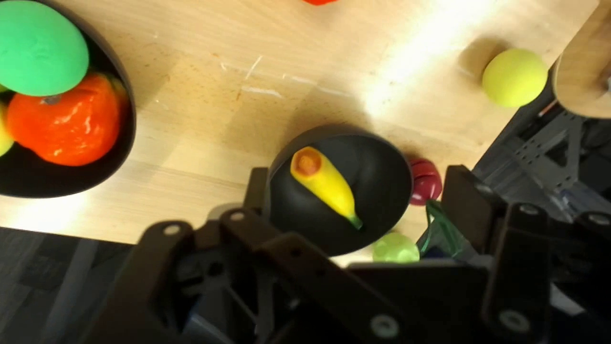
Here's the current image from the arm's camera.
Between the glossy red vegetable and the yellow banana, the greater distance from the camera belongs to the yellow banana.
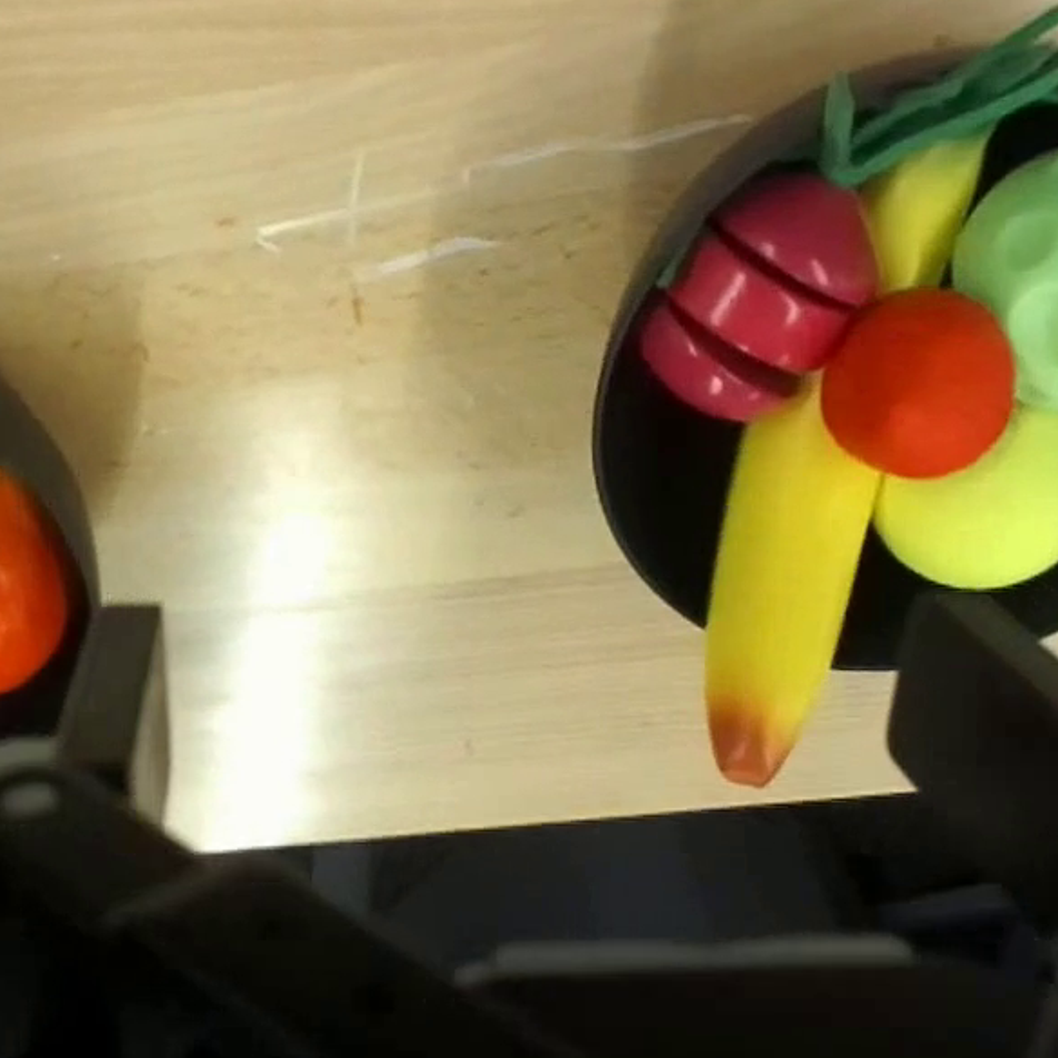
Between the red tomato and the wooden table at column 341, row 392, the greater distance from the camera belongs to the wooden table.
